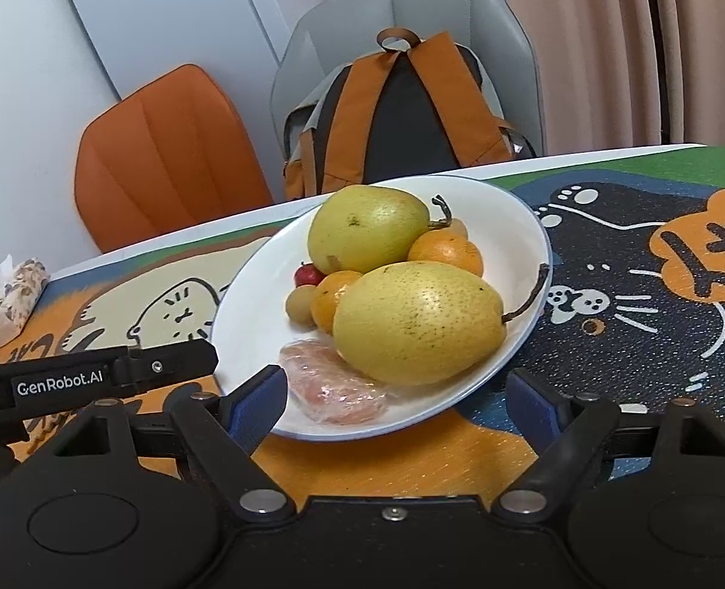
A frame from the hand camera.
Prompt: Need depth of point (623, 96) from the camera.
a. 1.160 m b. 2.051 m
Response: a. 1.160 m

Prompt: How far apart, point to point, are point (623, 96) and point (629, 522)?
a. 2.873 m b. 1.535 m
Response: b. 1.535 m

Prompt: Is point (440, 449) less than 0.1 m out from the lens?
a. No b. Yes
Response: a. No

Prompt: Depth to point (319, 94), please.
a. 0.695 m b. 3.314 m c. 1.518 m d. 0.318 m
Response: a. 0.695 m

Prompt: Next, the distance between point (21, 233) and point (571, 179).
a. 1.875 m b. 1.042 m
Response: b. 1.042 m

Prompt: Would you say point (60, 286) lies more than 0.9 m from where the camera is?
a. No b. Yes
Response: a. No

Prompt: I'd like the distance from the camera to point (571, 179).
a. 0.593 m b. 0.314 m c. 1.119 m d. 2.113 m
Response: b. 0.314 m

